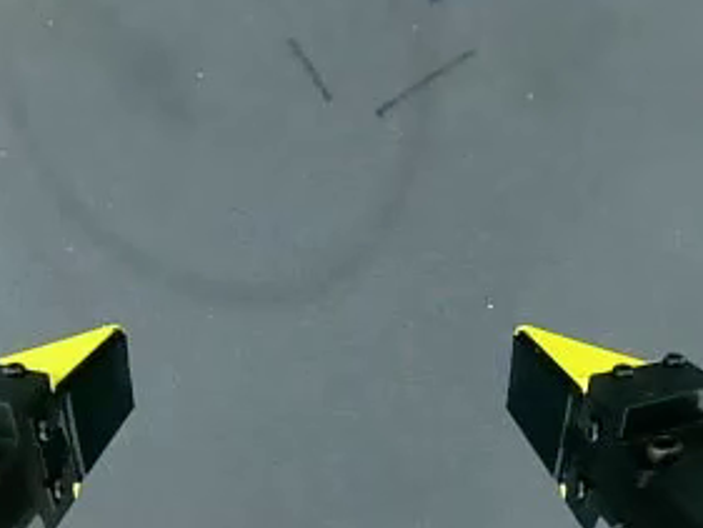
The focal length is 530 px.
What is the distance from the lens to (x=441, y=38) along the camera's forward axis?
0.236m

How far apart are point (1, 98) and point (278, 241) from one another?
18.1 cm

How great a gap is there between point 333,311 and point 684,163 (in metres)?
0.198

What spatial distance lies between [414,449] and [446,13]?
0.215 metres

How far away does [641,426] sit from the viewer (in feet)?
0.232

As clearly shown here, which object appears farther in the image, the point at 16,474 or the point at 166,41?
the point at 166,41

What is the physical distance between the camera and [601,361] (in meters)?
0.090

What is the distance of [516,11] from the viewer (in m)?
0.234

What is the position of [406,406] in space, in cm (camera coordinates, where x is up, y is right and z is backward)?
(-7.0, 2.6, -25.0)

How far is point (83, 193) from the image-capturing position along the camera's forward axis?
0.801ft

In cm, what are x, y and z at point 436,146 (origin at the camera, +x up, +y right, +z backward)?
(5.4, 4.0, -24.0)

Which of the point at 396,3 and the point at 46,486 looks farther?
the point at 396,3

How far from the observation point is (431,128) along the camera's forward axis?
239 millimetres

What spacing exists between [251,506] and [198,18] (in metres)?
0.253

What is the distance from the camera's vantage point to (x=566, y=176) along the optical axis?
0.241 m

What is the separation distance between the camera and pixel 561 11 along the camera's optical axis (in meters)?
0.233

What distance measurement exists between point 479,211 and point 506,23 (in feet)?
0.311

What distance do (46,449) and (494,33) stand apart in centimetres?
24.7

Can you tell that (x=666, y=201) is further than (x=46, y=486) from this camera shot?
Yes

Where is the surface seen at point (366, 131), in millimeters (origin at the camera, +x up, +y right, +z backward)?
(61, 7, -240)

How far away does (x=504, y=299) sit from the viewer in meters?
0.246
